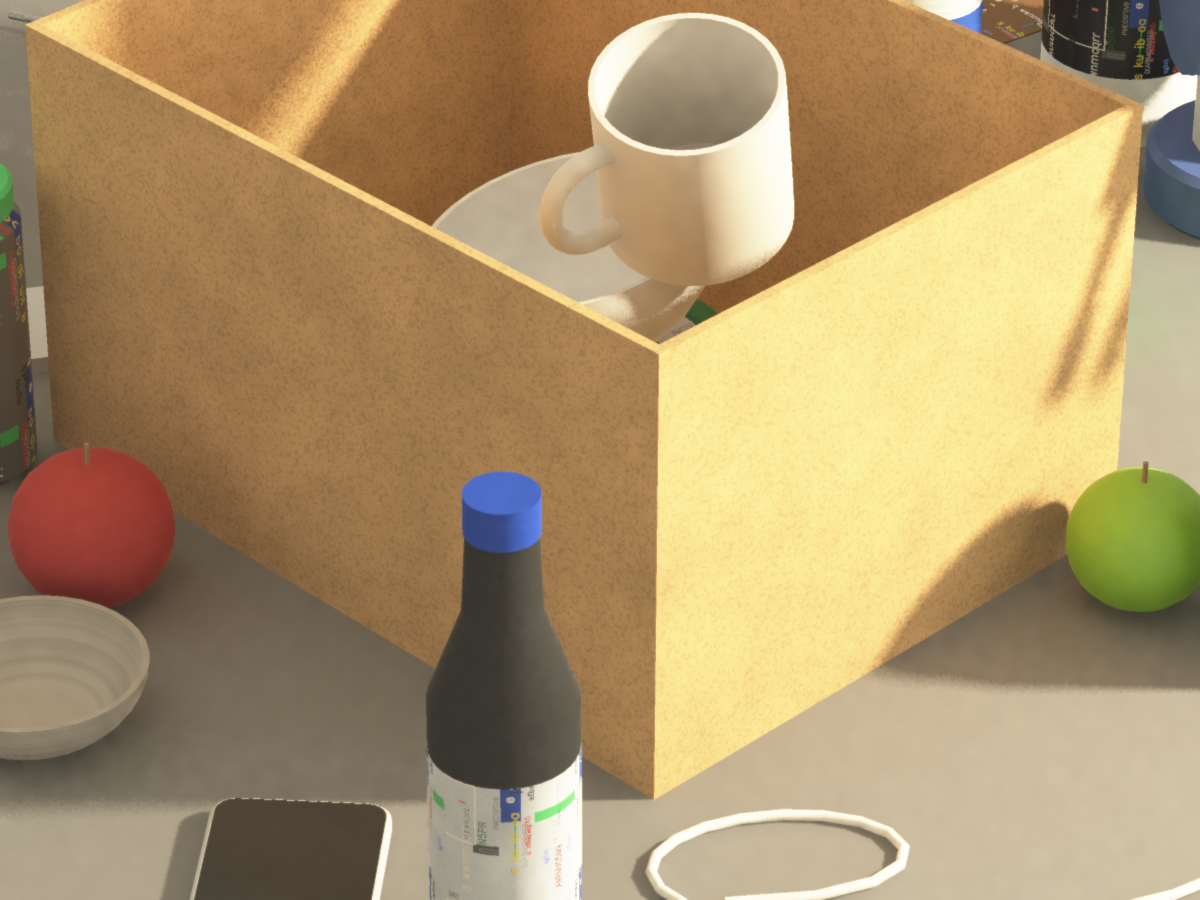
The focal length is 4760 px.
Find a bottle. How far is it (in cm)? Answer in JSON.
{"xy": [503, 717], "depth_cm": 181.1}
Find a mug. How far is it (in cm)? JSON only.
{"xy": [684, 192], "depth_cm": 205.0}
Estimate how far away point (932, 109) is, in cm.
216.5
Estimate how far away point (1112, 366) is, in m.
2.139
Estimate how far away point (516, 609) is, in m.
1.800
